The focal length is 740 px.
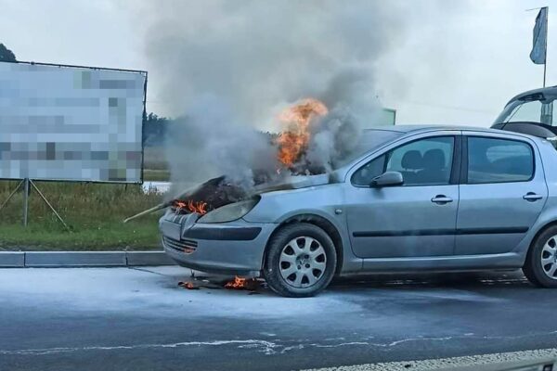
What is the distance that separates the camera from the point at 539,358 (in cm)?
453

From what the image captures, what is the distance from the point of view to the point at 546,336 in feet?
17.8

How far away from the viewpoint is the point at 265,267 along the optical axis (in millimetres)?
6387

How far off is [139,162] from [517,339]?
636 cm

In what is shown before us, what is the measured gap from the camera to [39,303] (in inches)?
242

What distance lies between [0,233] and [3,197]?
236 cm

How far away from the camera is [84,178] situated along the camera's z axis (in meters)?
10.3

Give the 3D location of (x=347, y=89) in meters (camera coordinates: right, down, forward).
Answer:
(0.69, -0.96, 7.39)

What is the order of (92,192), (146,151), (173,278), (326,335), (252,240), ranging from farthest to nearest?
(92,192), (146,151), (173,278), (252,240), (326,335)

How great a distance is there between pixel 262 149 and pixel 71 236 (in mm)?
3311

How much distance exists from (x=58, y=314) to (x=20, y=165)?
16.1 feet

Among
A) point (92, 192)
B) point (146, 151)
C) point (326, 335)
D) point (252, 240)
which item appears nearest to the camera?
point (326, 335)

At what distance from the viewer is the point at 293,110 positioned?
23.7 feet

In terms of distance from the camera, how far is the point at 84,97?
405 inches

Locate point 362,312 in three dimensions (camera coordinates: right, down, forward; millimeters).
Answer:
(689, 1039, 6082)

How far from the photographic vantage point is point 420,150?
22.8ft

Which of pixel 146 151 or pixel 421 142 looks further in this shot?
pixel 146 151

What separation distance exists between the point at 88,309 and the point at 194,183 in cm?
176

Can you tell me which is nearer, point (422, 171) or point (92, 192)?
point (422, 171)

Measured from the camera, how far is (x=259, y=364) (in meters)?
4.53

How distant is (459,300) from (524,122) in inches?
190

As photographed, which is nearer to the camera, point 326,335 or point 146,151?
point 326,335

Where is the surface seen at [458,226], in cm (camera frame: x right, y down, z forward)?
(166, 38, 684)
